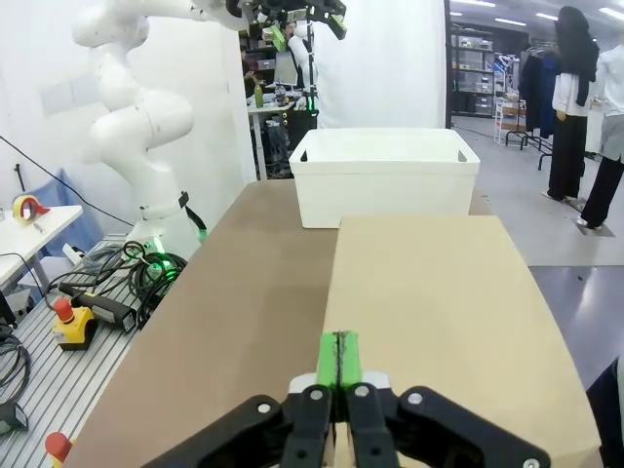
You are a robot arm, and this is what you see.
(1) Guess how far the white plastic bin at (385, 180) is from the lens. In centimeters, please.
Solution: 61.5 centimeters from the camera.
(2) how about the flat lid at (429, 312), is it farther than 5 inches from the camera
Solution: Yes
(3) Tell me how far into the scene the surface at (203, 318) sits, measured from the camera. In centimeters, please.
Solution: I'd estimate 49.8 centimeters.
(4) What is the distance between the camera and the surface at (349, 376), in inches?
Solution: Roughly 4.5 inches.
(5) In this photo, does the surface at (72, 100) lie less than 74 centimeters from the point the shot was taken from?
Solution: No
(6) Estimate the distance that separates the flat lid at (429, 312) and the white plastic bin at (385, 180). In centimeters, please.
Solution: About 36.1 centimeters.
